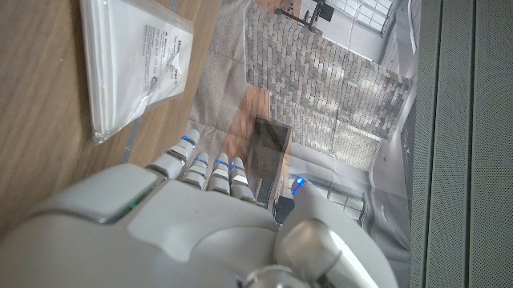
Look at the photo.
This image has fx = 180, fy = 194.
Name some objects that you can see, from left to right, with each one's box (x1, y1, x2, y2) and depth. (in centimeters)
1. clear plastic packet: [81, 0, 193, 143], 17.9 cm
2. gray perforated panel: [410, 0, 441, 287], 153.9 cm
3. gray perforated panel: [426, 0, 473, 287], 108.1 cm

